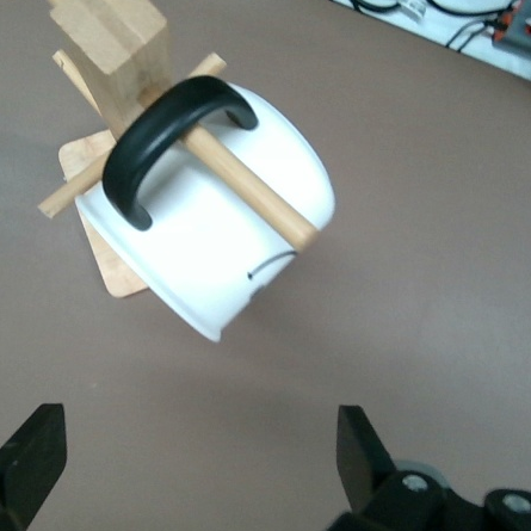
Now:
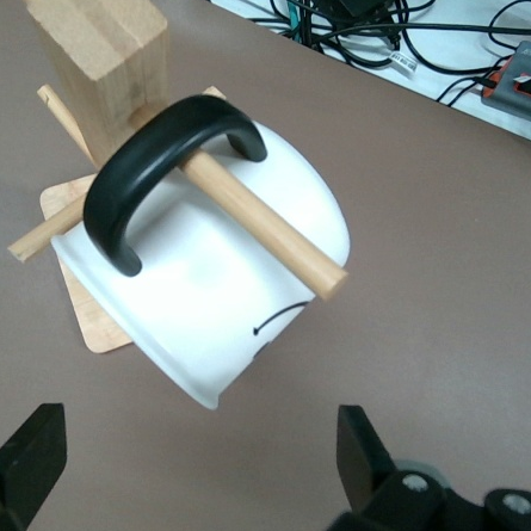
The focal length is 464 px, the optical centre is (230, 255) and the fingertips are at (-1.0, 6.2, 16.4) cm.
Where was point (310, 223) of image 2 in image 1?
[293, 185]
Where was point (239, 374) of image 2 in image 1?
[238, 311]
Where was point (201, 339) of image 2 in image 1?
[202, 282]
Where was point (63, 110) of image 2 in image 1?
[78, 77]
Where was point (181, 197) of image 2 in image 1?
[185, 162]
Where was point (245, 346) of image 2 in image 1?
[241, 288]
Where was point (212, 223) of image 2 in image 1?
[211, 185]
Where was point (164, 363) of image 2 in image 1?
[171, 302]
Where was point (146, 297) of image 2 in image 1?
[157, 248]
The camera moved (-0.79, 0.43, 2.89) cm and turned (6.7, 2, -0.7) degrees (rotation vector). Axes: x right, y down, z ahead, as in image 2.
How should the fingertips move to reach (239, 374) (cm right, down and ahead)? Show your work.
Same point in image 1: (238, 311)
Lens distortion: small
Without the rotation = (238, 311) rotated by (-6.7, -2, 0.7) degrees = (221, 367)
Parallax in x = 221 - 239 = -18 px
Pixels from centre = 221 - 230 = -9 px
Depth = (focal length · move right - pixels from centre · move ahead) / parallax = (464 · (-0.79) - (-9) · 2.89) / (-18) = (-366.56 - (-26.01)) / (-18) = -340.55 / (-18) = 18.9 cm
Right of the camera = (x - centre x) · depth / focal length = (239 - 230) · 18.9 / 464 = 0.4 cm
Down from the camera = (y - centre y) · depth / focal length = (374 - 255) · 18.9 / 464 = 4.8 cm
From the fingertips = (right, down, depth) - fingertips = (0.4, 4.8, 18.9) - (-1.0, 6.2, 16.4) = (1.4, -1.4, 2.5) cm
Would closing now pinch that exact spot? no
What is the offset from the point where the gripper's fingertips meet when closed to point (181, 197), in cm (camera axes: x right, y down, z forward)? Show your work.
Same point in image 1: (185, 162)
Lens distortion: small
Without the rotation = (185, 162) rotated by (-6.7, -2, 0.7) degrees = (170, 217)
Parallax in y = 217 - 197 = 20 px
Pixels from centre = 217 - 255 = -38 px
Depth = (focal length · move down - pixels from centre · move ahead) / parallax = (464 · 0.43 - (-38) · 2.89) / 20 = (199.52 - (-109.82)) / 20 = 309.34 / 20 = 15.5 cm
Right of the camera = (x - centre x) · depth / focal length = (181 - 230) · 15.5 / 464 = -1.6 cm
Down from the camera = (y - centre y) · depth / focal length = (197 - 255) · 15.5 / 464 = -1.9 cm
From the fingertips = (right, down, depth) - fingertips = (-1.6, -1.9, 15.5) - (-1.0, 6.2, 16.4) = (-0.6, -8.1, -0.9) cm
Would closing now pinch that exact spot? no
